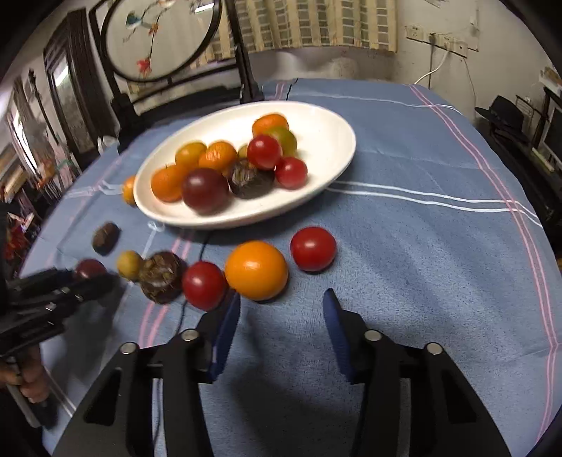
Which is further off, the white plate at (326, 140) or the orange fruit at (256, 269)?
The white plate
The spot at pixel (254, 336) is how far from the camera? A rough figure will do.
13 centimetres
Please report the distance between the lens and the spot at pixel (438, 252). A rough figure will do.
14 centimetres
